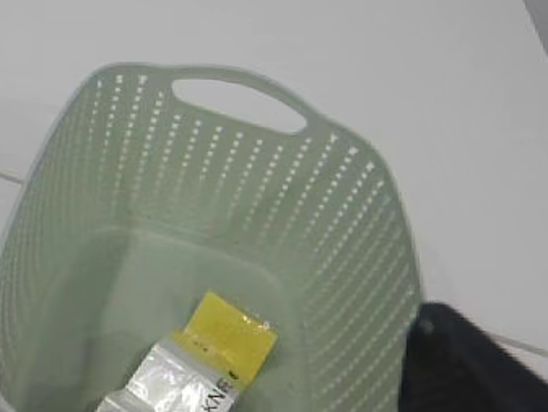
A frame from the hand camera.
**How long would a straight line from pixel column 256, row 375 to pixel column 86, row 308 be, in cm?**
About 8.3 centimetres, straight-line.

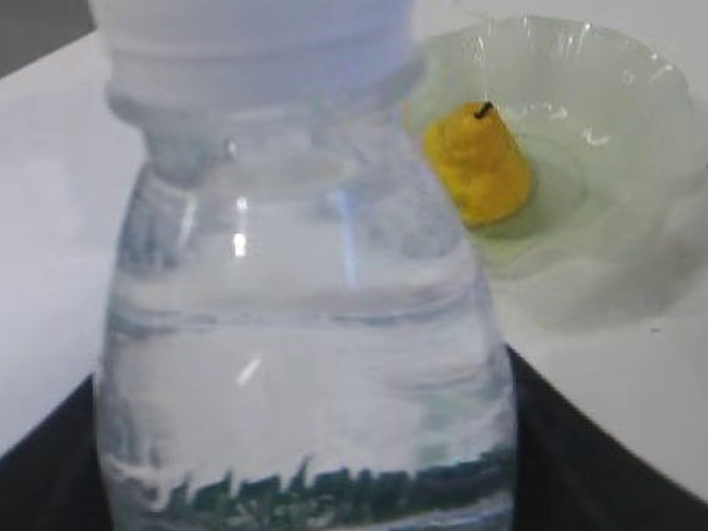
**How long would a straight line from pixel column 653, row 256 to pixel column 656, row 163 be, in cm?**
About 5.7 centimetres, straight-line.

